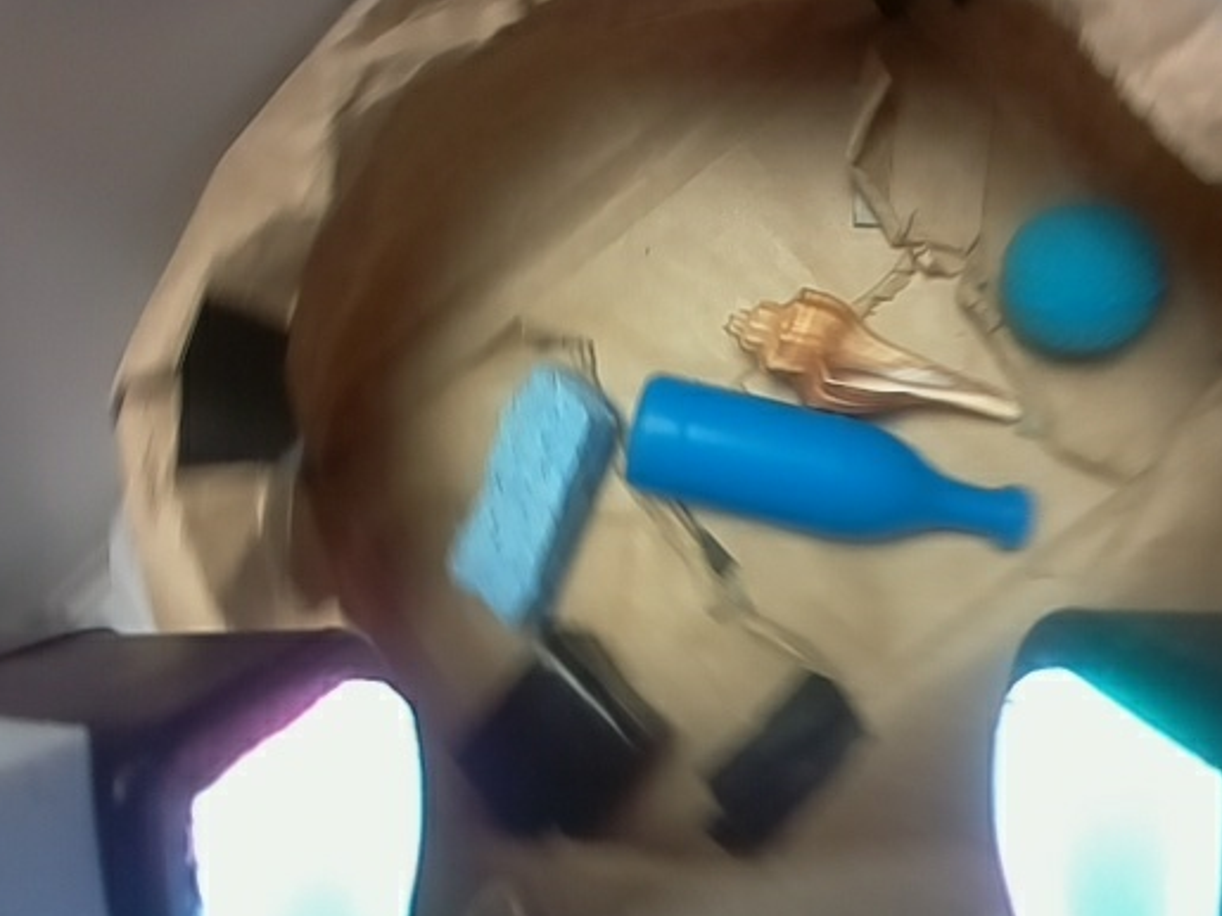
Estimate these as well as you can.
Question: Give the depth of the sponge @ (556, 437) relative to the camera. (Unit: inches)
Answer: 8.6 in

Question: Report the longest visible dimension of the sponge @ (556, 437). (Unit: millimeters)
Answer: 68 mm

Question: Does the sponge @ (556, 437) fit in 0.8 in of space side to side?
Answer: nope

